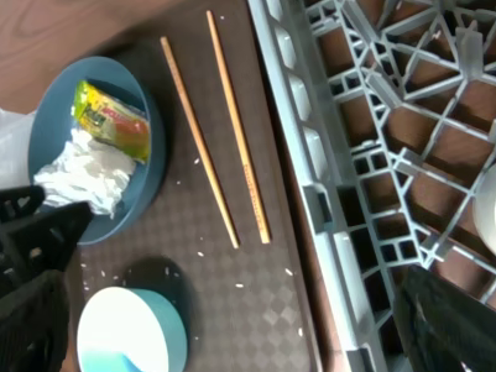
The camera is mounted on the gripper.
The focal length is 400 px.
Query: is the bowl at pixel (132, 349) on the gripper's right side
(Y/N)
Result: N
Query: pointing line of jaws within 2 centimeters of the wooden chopstick at pixel (209, 15)
(Y/N)
Result: N
Query: In the robot's wrist image, does the tool tip move up or down to aim at the bowl at pixel (132, 349)?
Result: down
